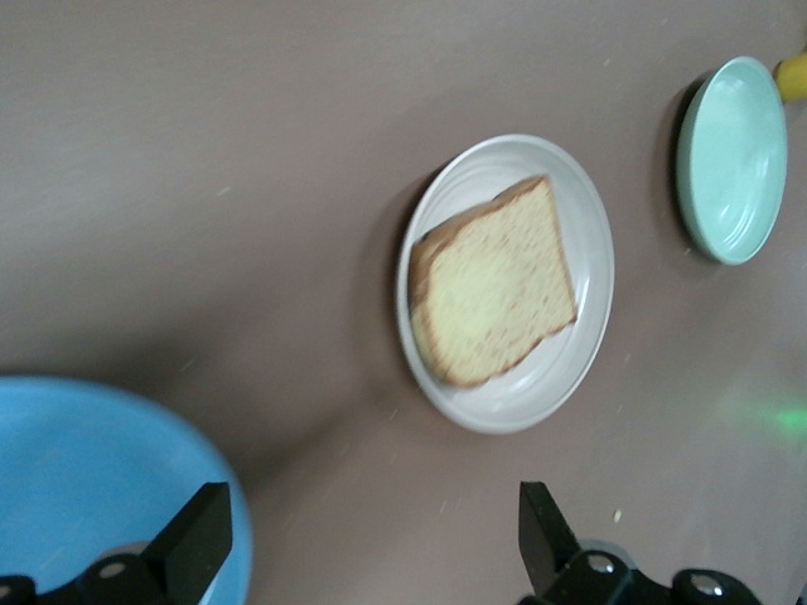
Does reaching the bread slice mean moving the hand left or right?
right
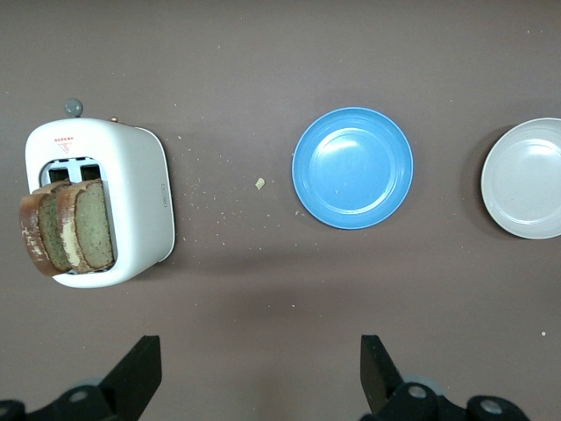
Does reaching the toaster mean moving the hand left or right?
left
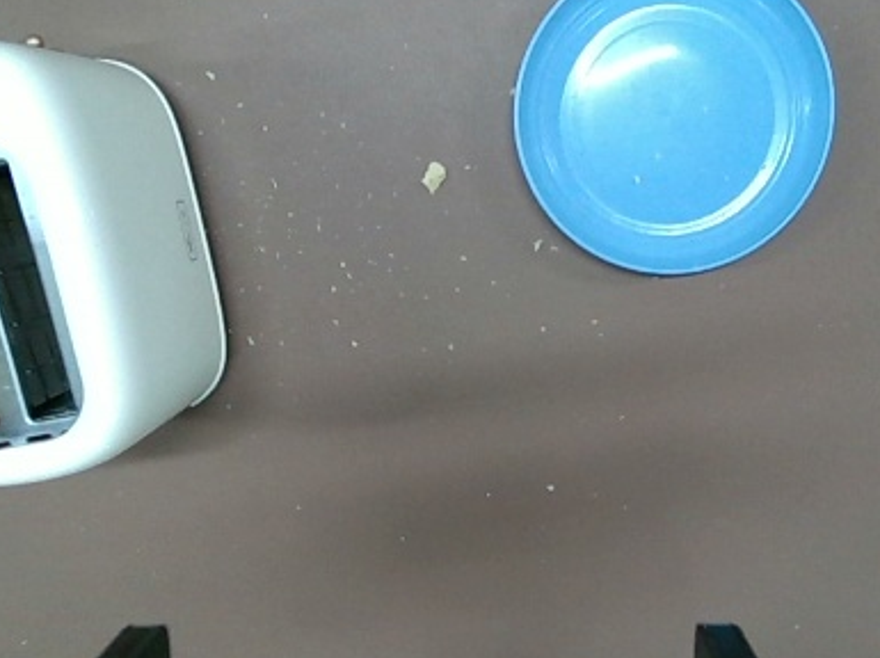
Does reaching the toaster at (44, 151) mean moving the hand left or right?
left
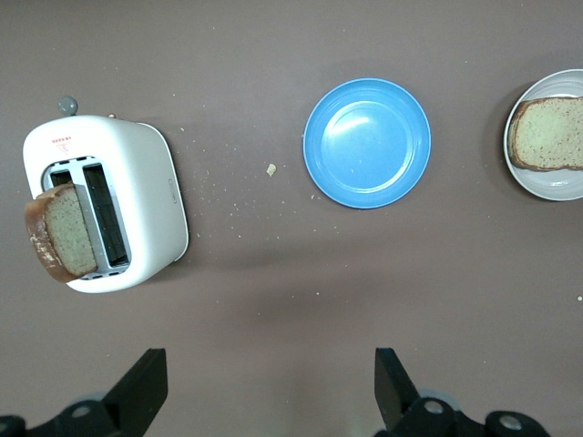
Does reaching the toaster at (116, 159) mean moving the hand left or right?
left
